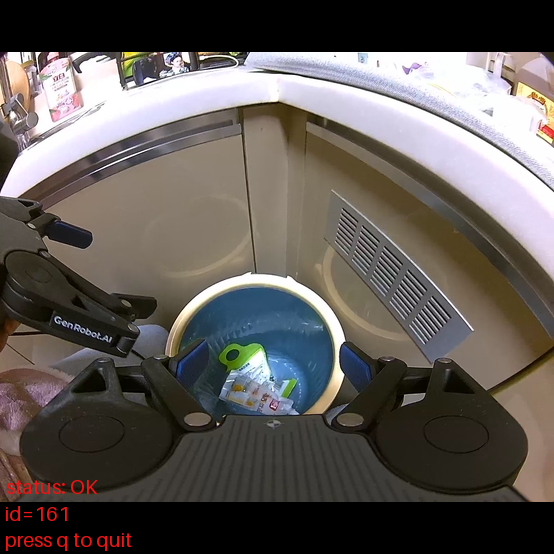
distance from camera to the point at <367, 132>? Roughly 17.9 cm.
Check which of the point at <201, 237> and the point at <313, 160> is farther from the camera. The point at <201, 237> lies farther out.
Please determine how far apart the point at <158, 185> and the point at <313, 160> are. Straight line: 19.4 cm.
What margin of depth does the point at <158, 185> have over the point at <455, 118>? The gap is 15.0 cm.
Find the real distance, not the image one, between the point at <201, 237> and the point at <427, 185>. About 30.7 cm, straight-line.
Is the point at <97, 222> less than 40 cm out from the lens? Yes
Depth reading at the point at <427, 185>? Looks like 16.5 cm.
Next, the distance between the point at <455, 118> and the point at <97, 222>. Approximately 37.6 cm.
